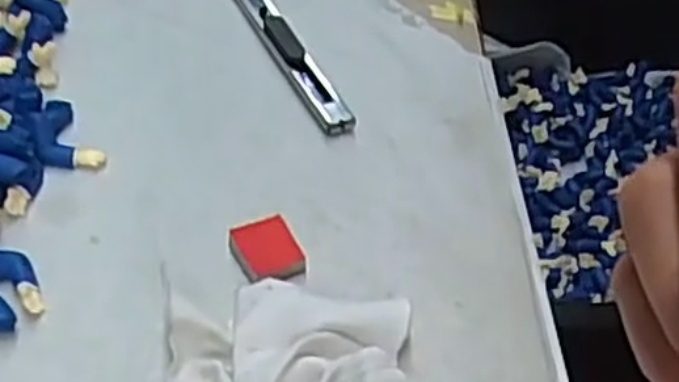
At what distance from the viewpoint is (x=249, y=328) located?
27.4 centimetres

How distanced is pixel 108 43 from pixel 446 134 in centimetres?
13.4

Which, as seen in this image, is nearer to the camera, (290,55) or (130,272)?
(130,272)

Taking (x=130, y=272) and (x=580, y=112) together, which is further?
(x=580, y=112)

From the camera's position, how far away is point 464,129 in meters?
0.351

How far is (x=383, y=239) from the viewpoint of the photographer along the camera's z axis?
31.2cm

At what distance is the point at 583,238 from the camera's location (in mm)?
627

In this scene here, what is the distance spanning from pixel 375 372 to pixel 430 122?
117 millimetres

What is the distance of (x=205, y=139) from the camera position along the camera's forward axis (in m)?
0.343

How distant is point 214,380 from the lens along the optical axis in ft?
0.876

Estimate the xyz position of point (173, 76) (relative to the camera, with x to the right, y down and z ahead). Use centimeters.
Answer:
(-6.2, -4.2, 36.7)

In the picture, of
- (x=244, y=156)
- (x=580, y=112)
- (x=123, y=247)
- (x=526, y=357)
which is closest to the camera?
(x=526, y=357)

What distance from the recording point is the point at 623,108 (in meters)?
0.707

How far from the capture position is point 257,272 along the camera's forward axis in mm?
301

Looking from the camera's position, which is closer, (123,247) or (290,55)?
(123,247)

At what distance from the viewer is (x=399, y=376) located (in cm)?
26.8

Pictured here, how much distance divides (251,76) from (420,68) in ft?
0.209

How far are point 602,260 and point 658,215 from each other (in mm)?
466

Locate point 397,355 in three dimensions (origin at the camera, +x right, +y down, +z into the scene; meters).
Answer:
(0.017, 0.048, 0.275)

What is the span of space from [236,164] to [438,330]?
0.314 ft

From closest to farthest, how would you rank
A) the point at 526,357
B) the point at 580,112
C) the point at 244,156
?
the point at 526,357
the point at 244,156
the point at 580,112

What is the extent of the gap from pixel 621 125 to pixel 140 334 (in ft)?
1.651

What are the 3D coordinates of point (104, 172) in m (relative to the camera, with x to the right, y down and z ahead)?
(-0.079, -0.006, 0.328)
